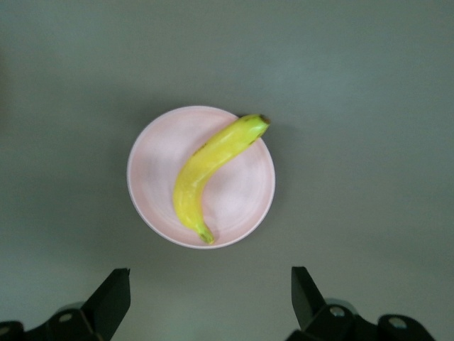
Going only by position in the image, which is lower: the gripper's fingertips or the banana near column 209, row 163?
The gripper's fingertips.
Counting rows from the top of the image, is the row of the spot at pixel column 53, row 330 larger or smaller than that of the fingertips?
Larger.
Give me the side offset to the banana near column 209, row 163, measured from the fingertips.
1.1 cm left.
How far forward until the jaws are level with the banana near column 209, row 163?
17.7 cm.
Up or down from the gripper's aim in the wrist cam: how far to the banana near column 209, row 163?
4.9 cm up.
